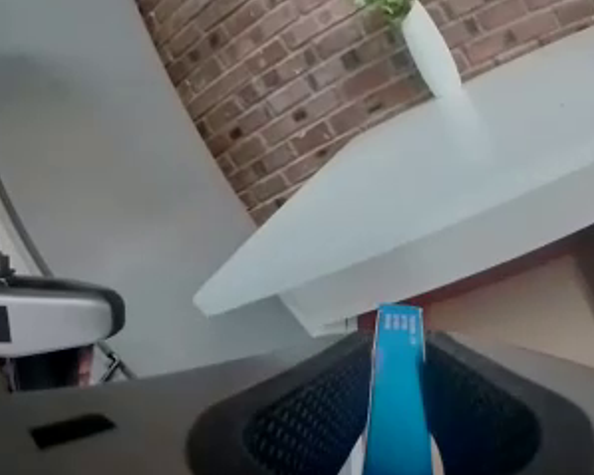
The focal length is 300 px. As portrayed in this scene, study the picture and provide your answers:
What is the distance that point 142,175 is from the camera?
1.990 ft

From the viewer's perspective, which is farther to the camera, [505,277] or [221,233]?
[221,233]

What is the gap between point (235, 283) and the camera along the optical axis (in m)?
0.216

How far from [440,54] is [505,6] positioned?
0.773 ft

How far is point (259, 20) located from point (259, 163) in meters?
0.372

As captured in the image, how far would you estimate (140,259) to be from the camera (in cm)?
55.1

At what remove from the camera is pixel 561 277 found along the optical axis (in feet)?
0.826

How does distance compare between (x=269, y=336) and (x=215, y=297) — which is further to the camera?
(x=269, y=336)

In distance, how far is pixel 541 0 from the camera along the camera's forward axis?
38.9cm

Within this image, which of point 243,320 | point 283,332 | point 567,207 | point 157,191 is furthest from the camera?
point 283,332

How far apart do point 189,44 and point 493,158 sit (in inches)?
34.39

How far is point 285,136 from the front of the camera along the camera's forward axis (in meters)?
0.775

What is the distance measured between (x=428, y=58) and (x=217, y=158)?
63.2 centimetres

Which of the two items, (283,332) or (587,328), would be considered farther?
(283,332)

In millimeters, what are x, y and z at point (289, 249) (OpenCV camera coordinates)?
(-6, 8, 218)

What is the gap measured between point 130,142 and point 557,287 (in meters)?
0.758

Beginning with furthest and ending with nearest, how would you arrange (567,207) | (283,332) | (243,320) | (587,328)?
(283,332) → (243,320) → (587,328) → (567,207)

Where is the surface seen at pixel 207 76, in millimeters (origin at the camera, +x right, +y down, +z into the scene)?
(-263, -419, 772)

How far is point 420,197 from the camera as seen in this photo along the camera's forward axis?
163mm

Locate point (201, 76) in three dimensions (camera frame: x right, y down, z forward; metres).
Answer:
(-0.282, -0.423, 0.779)

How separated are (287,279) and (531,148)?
0.162 meters

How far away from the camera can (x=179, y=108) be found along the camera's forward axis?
29.71 inches

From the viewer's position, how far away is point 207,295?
225 mm
